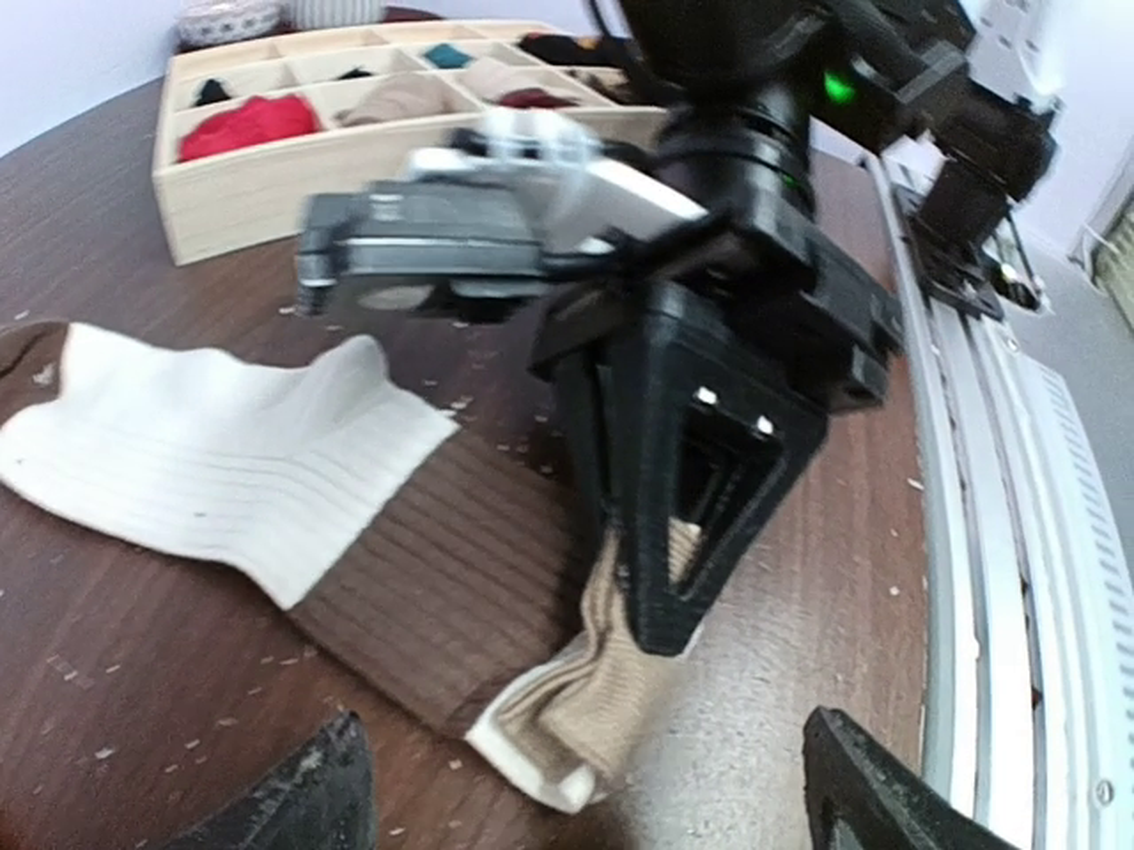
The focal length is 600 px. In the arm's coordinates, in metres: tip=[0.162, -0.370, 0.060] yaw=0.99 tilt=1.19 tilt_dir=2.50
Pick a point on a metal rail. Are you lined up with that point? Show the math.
Metal rail: at (1019, 533)
Where the gripper would land if lowered straight down: (560, 785)
Error right in the picture: about 0.199 m
Error up in the picture: about 0.091 m
Picture right, in the arm's axes = (cos(yaw), sin(yaw)) = (cos(0.99), sin(0.99)) = (0.549, 0.836)
Picture up, in the arm's axes = (-sin(yaw), cos(yaw)) = (-0.836, 0.549)
Move = error right * picture right + error up * picture up = 0.199 * (0.549, 0.836) + 0.091 * (-0.836, 0.549) = (0.033, 0.216) m
Target = tip + move = (0.162, -0.370) + (0.033, 0.216) = (0.195, -0.154) m
Length of the move = sqrt(0.033^2 + 0.216^2) = 0.219 m
Lined up (within 0.02 m)? 0.219 >= 0.02, so no
